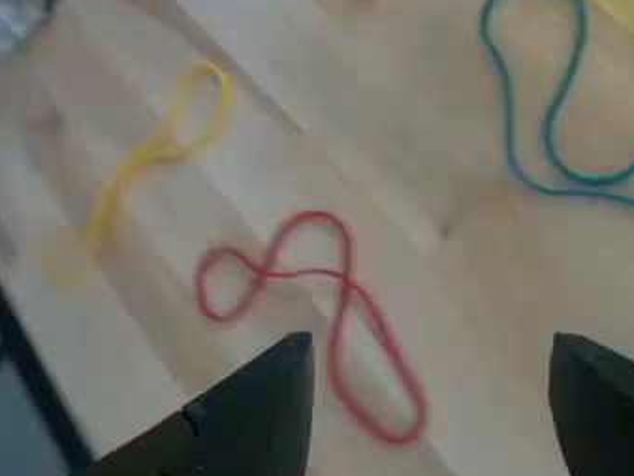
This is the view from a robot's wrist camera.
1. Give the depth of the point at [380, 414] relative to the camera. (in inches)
8.9 in
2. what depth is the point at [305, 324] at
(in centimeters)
25.0 cm
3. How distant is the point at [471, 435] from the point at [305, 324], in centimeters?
8.0 cm
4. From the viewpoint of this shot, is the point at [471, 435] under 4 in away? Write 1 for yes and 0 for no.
0
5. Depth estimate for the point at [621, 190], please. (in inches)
7.5 in
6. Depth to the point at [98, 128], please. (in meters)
0.337 m
